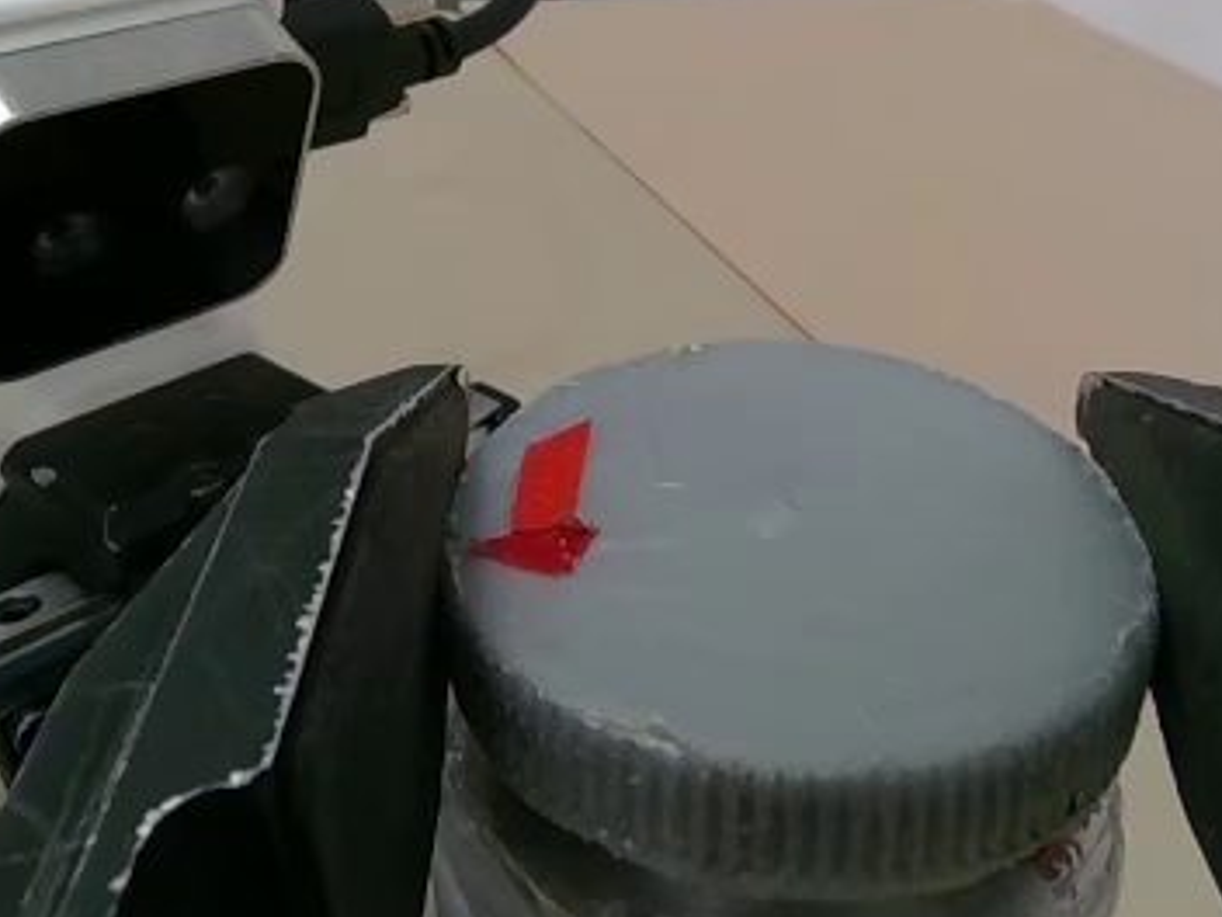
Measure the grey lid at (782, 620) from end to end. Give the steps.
True size: about 4.2 cm
Edge pixels: (456, 620), (1154, 620)
Size in the image = 1154 - 456 = 698 px
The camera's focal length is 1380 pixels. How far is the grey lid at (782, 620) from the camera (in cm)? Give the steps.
Depth = focal length * true size / size in the image = 1380 * 4.2 / 698 = 8.3 cm
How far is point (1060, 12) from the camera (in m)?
0.88
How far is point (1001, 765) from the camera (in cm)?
7.3
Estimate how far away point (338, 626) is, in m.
0.07
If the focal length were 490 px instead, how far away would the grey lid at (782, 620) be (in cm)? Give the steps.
Depth = focal length * true size / size in the image = 490 * 4.2 / 698 = 2.9 cm
